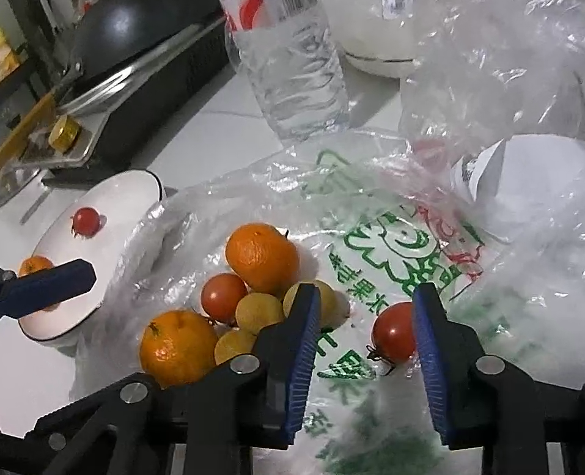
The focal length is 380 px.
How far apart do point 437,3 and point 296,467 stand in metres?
0.237

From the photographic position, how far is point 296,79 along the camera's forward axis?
0.810ft

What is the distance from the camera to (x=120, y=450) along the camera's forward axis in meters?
0.060

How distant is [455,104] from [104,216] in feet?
1.056

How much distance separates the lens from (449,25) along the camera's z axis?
15.4cm

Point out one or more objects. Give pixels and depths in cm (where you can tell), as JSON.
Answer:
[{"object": "lone tomato", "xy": [393, 333], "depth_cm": 14.8}, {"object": "water bottle", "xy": [279, 27]}]

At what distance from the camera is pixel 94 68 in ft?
1.432

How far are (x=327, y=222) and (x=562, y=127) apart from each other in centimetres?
14.5

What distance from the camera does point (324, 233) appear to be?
0.229 meters

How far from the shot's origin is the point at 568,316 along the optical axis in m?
0.131

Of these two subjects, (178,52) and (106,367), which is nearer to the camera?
(106,367)

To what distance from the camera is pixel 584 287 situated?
0.132m

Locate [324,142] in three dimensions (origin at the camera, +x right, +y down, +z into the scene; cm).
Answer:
(1.9, -5.7, 22.3)

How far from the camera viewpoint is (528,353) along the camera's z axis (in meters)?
0.133

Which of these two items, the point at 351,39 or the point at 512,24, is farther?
the point at 351,39

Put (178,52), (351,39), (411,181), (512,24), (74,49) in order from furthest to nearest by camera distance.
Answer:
(74,49) → (178,52) → (351,39) → (411,181) → (512,24)

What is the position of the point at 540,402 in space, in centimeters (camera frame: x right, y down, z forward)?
(4.9, 3.6, 6.0)

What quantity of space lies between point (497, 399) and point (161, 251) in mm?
197
